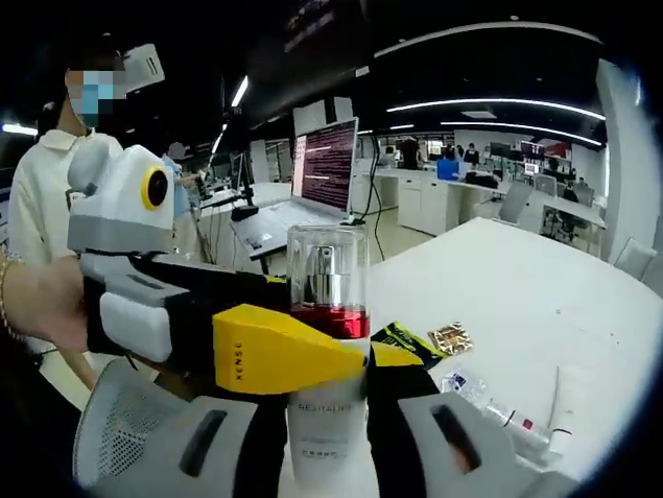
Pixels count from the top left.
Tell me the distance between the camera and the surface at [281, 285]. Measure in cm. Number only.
17.6
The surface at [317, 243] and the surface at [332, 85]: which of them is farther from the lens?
surface at [332, 85]
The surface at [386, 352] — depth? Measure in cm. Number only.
9.7
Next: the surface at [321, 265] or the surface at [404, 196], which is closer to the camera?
surface at [321, 265]
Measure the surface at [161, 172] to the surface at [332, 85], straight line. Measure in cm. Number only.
39.0
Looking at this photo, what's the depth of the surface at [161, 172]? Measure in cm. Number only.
10.4
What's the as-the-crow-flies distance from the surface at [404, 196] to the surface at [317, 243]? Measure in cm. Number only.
305.5
